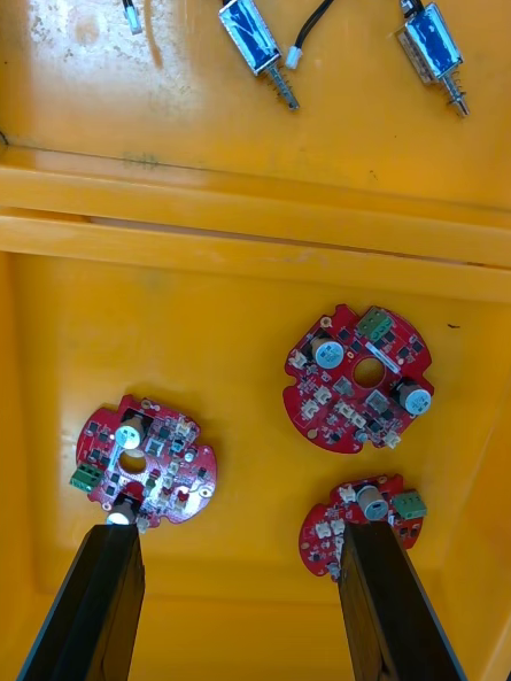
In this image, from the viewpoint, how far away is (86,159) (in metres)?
0.223

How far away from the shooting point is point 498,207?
0.243 m

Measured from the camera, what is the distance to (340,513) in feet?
1.002

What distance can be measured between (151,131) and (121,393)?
0.151 meters

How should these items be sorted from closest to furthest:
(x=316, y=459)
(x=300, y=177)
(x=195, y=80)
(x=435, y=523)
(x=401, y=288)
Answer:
(x=401, y=288), (x=195, y=80), (x=300, y=177), (x=316, y=459), (x=435, y=523)

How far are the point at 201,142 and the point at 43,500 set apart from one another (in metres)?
0.254

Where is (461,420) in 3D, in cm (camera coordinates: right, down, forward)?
(13.4, 5.2, 29.9)

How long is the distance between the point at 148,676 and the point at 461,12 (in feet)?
1.397

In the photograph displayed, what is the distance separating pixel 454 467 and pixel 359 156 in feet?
0.710

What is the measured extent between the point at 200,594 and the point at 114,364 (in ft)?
0.653

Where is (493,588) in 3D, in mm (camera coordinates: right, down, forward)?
(154, 160, 298)

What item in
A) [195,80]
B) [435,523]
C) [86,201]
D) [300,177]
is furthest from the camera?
[435,523]

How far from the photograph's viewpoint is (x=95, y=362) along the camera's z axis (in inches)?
10.56

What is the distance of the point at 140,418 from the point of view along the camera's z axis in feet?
0.889

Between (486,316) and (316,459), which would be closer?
(486,316)

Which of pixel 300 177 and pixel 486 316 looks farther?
pixel 486 316

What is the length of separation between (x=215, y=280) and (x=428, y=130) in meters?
0.136

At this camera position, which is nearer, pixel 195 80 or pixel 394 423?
pixel 195 80

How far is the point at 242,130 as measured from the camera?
0.222 metres

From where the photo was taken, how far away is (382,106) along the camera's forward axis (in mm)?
221

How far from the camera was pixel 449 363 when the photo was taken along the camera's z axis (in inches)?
11.08

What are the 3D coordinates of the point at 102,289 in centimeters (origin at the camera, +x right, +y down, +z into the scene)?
(-8.6, -2.8, 25.1)

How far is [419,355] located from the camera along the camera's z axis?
0.273 m
